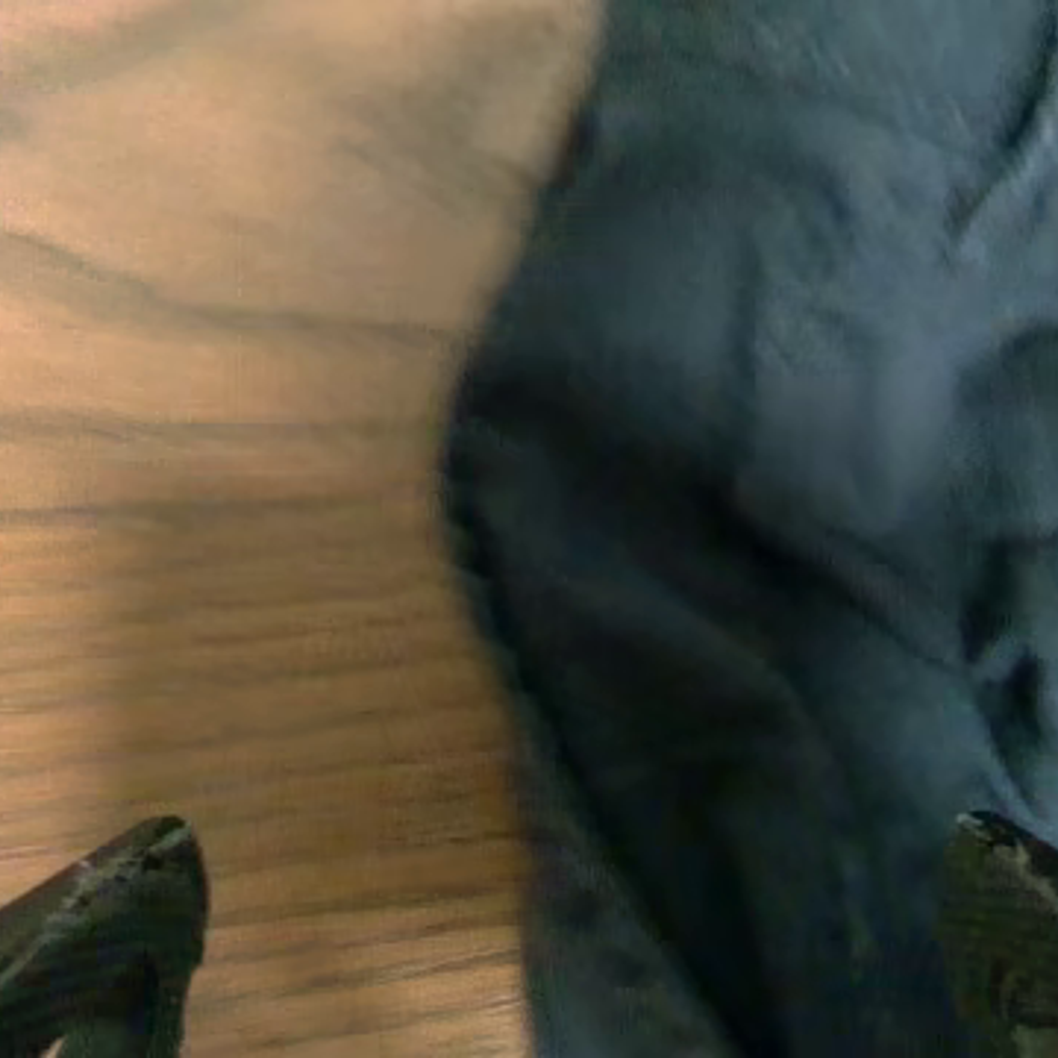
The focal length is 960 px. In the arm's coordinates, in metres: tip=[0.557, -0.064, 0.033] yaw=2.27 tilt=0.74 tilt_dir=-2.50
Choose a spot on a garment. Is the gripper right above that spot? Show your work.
Garment: pixel (974, 465)
Where the gripper would land: (553, 851)
Gap right in the image ~ 0.066 m
Gap up in the image ~ 0.058 m
Image right, in the arm's axes = (cos(yaw), sin(yaw)) = (cos(2.27), sin(2.27)) = (-0.644, 0.765)
Image up, in the arm's axes = (-sin(yaw), cos(yaw)) = (-0.765, -0.644)
Move = gap right * image right + gap up * image up = 0.066 * (-0.644, 0.765) + 0.058 * (-0.765, -0.644) = (-0.087, 0.013) m
Goal = tip + move = (0.557, -0.064) + (-0.087, 0.013) = (0.470, -0.051) m
Length of the move = sqrt((-0.087)**2 + 0.013**2) = 0.088 m
Lined up (within 0.02 m)? 0.088 >= 0.02, so no
